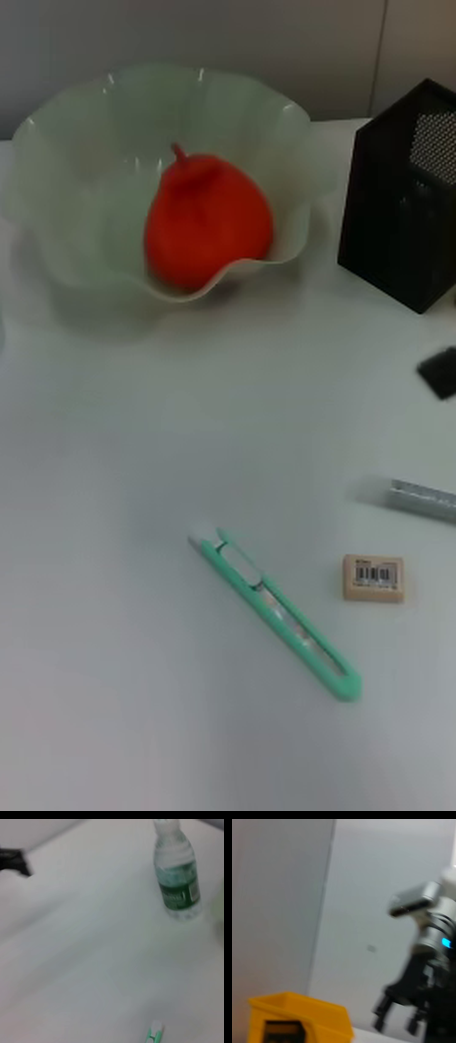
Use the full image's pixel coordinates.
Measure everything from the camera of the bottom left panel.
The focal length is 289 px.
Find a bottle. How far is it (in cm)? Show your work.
Pixel: (176, 876)
Opposite edges: (154, 871), (196, 866)
Span in the image = sqrt((196 - 154)^2 + (871 - 866)^2) = 42 px
Real span: about 5.7 cm
Depth = focal length * real span / span in the image = 289 * 5.7 / 42 = 39.2 cm
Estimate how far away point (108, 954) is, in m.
0.471
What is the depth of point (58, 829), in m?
0.771
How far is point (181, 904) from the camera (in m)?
0.438
